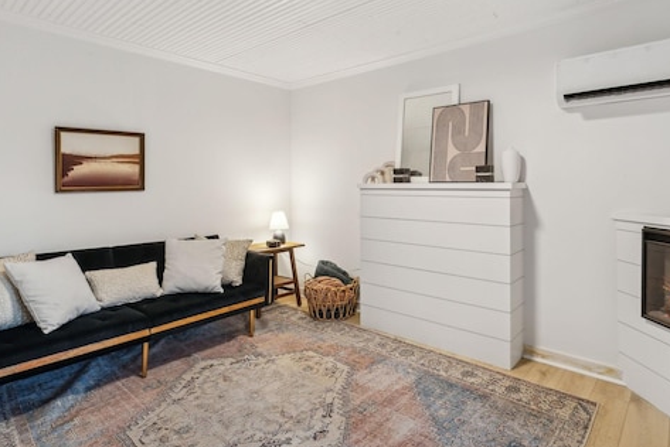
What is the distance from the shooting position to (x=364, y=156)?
13.4 ft

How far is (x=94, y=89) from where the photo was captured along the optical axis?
3.37 metres

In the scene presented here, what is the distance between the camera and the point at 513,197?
272cm

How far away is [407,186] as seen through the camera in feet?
10.7

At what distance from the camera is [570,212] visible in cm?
270

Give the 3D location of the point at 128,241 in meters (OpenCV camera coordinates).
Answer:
(-1.81, 0.14, 3.69)

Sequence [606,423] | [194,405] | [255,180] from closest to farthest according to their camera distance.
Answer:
[606,423] → [194,405] → [255,180]

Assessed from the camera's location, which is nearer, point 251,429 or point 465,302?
point 251,429

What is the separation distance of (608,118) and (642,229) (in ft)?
2.56

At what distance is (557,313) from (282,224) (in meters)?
2.83

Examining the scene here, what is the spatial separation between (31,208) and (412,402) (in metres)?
3.09

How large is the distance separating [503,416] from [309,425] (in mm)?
1092

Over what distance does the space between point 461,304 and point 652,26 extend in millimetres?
2280

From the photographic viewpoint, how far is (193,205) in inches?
161

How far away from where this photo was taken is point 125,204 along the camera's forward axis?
366 centimetres

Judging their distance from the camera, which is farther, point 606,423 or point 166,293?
point 166,293

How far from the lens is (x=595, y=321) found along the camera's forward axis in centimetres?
267

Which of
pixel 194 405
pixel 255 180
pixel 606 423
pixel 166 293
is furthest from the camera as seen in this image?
pixel 255 180

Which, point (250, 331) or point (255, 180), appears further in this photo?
point (255, 180)

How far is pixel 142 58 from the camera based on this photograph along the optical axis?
11.9 feet

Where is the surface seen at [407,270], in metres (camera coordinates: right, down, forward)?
(0.63, 0.39, 3.35)

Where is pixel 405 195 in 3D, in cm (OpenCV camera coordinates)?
(61, -24, 329)

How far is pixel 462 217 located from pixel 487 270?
44cm
